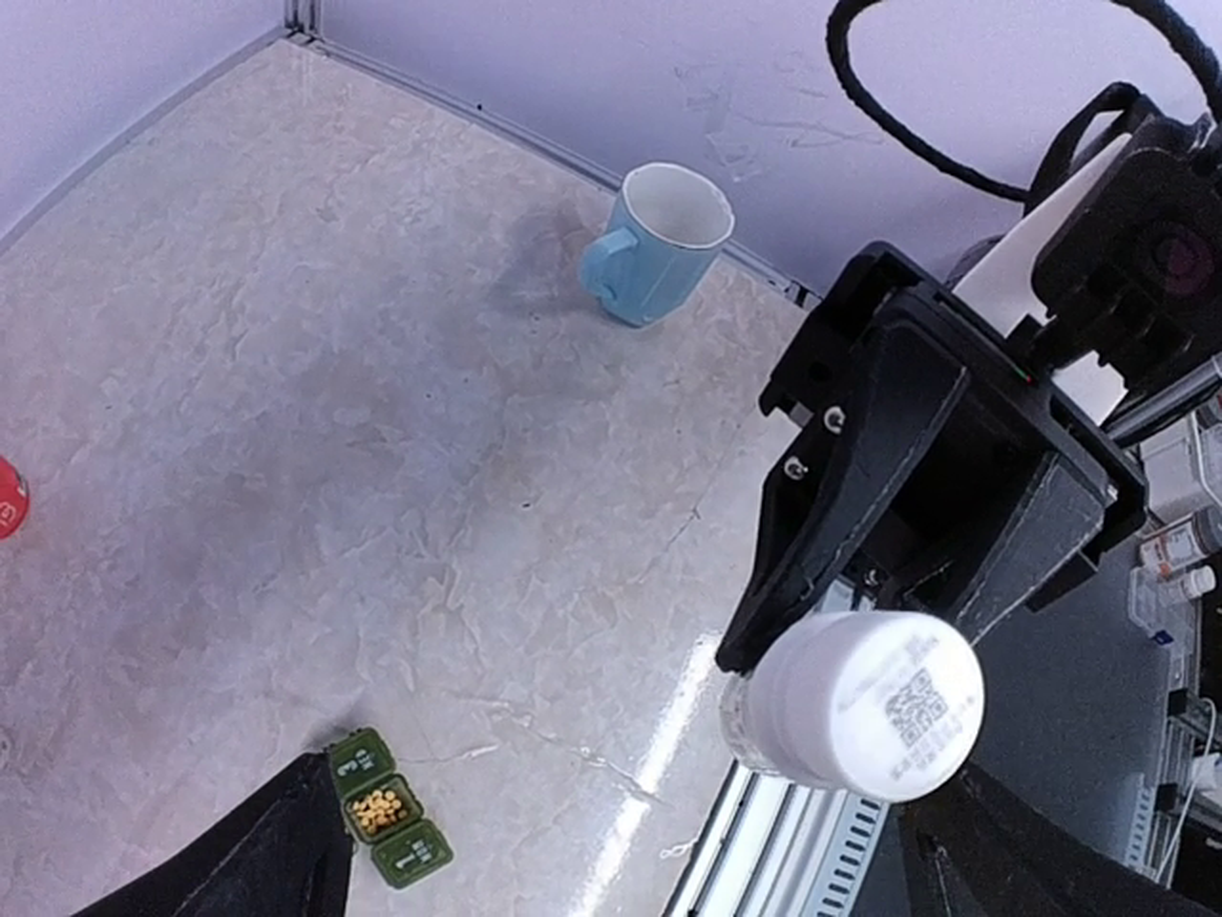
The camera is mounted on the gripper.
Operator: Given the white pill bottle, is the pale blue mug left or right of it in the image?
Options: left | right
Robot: left
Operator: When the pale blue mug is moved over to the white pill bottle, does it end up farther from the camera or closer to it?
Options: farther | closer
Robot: closer
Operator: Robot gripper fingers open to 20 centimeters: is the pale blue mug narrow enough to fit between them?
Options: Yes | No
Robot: Yes
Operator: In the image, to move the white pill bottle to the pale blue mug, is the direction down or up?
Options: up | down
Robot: up
